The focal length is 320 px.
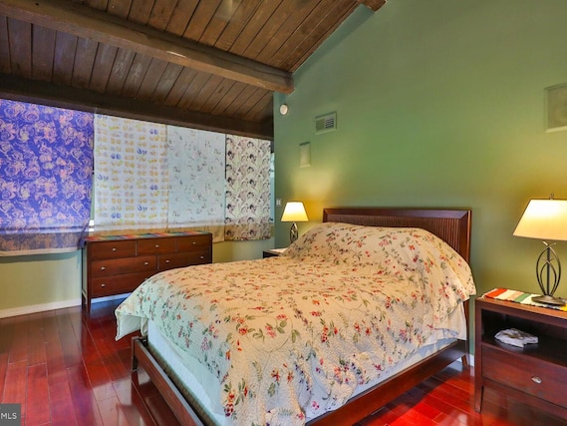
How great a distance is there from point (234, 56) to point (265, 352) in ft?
10.2

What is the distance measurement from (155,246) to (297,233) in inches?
65.7

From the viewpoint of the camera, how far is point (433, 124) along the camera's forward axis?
2615mm

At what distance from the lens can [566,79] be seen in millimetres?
2000

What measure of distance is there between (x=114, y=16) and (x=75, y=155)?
1.59 metres

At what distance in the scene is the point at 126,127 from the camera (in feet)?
12.3

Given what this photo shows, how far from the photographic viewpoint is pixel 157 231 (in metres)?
4.05

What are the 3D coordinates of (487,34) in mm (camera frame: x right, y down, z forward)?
(1442, -1262, 2318)

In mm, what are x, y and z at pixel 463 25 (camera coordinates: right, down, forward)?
(1345, -1400, 2441)

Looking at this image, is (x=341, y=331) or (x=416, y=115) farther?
(x=416, y=115)

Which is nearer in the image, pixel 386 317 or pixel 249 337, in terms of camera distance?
pixel 249 337

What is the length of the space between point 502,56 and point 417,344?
6.60 feet

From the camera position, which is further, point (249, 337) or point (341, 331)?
point (341, 331)

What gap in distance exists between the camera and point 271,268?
2371 mm

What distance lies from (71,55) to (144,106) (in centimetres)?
96

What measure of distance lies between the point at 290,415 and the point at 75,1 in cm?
315

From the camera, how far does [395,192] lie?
290 centimetres

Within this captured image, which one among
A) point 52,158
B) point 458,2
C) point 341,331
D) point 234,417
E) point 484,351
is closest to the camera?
point 234,417

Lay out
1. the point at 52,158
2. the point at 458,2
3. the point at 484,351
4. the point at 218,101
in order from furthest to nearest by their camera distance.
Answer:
1. the point at 218,101
2. the point at 52,158
3. the point at 458,2
4. the point at 484,351

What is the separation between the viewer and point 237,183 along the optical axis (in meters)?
4.75

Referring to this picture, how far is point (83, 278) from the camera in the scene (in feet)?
11.6

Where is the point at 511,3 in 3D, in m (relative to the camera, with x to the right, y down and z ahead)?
(1.53, -1.41, 2.21)

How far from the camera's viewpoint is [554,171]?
205cm
